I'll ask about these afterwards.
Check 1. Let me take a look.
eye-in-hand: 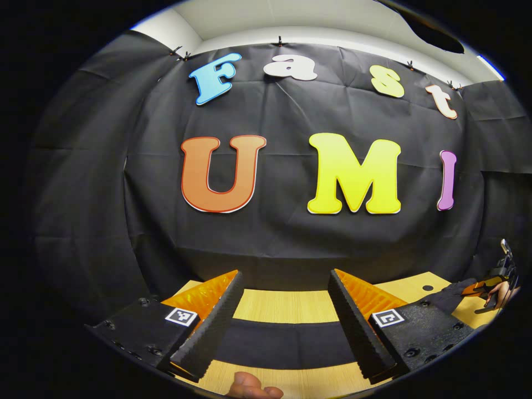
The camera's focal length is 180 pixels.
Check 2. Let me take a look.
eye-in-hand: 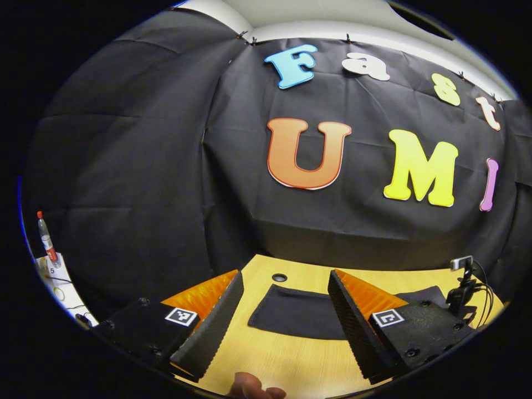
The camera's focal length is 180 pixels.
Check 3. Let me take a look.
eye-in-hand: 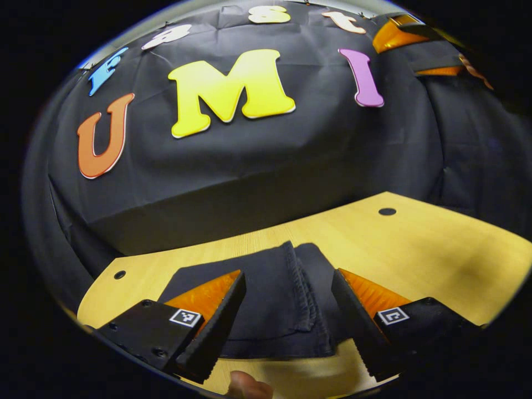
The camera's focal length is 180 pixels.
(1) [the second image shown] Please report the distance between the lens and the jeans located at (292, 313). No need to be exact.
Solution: 36 cm, roughly.
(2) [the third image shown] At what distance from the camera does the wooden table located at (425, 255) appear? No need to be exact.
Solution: Roughly 21 cm.
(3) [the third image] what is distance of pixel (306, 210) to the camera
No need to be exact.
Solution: 54 cm from the camera.
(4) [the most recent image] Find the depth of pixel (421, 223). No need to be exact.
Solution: Pixel (421, 223) sits about 30 cm away.
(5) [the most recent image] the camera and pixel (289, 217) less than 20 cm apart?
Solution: No.
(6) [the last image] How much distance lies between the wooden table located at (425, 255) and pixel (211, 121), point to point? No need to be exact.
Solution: Roughly 59 cm in a straight line.
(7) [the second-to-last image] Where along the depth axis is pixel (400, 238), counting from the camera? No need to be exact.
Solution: Close to 52 cm.
